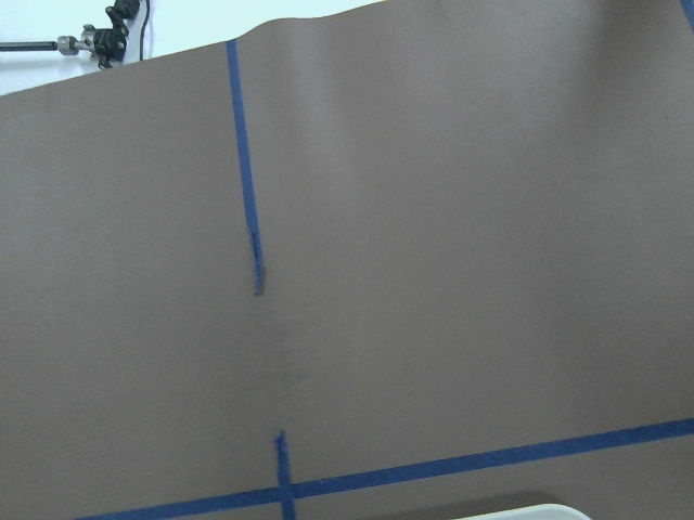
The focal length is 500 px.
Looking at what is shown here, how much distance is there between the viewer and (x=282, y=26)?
0.480 meters

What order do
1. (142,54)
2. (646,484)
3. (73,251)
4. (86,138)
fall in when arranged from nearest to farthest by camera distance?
(646,484), (73,251), (86,138), (142,54)

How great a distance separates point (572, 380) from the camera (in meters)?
0.349

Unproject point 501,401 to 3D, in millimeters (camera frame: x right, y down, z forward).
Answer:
(107, 96, 351)

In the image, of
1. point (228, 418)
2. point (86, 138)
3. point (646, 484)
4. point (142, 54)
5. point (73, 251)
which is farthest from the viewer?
point (142, 54)

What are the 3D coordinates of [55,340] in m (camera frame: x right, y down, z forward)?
(-0.241, 0.064, 0.415)

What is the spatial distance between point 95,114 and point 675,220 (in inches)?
19.93

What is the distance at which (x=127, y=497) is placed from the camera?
1.211ft

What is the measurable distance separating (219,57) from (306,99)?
0.102 metres

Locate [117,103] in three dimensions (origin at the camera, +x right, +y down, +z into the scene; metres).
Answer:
(-0.219, -0.153, 0.481)

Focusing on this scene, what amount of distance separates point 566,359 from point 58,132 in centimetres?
48.9

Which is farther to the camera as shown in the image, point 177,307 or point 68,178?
point 68,178

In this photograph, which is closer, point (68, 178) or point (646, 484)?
point (646, 484)

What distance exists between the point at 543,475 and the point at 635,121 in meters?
0.279

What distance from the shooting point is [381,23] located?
1.521 ft

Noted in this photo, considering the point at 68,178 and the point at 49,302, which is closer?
the point at 49,302

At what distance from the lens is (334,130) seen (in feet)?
1.432

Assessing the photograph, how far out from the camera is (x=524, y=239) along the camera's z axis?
1.257 ft

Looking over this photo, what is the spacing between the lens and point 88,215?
0.448 meters

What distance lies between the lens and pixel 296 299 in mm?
396

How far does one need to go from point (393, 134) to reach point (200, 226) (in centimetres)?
18.1

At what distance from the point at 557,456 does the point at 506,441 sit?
3.3 cm

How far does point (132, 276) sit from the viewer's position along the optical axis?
423 mm
